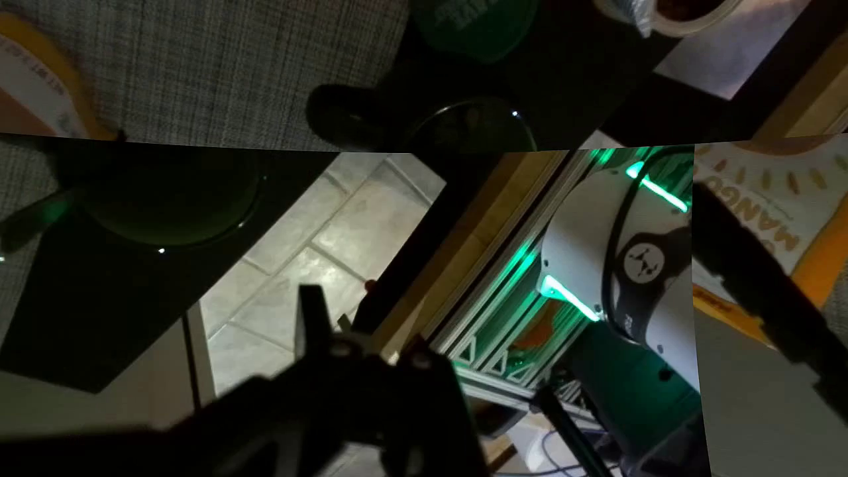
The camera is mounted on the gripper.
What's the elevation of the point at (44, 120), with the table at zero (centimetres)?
around 5.5 cm

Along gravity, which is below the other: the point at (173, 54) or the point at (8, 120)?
the point at (173, 54)

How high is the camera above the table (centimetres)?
around 33.7 cm

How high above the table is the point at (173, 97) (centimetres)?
around 0.0 cm

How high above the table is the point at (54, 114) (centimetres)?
around 4.8 cm

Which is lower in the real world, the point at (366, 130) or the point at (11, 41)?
the point at (11, 41)

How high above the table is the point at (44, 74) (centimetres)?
around 3.7 cm

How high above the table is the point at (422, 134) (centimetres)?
around 10.1 cm

